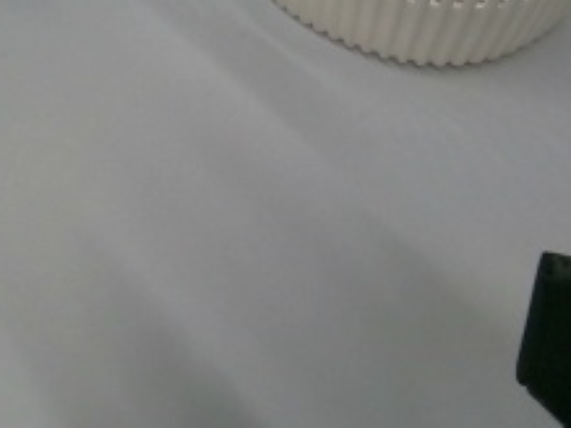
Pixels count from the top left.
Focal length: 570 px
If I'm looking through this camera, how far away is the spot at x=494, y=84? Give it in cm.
~23.9 cm
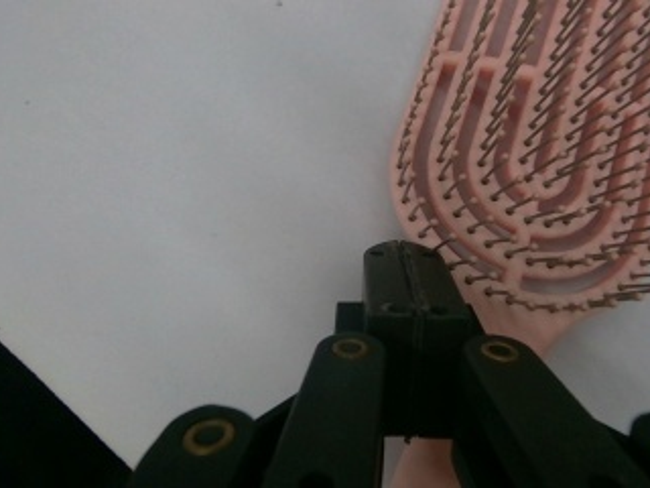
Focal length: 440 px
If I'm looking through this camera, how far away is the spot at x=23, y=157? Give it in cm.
~13.0 cm
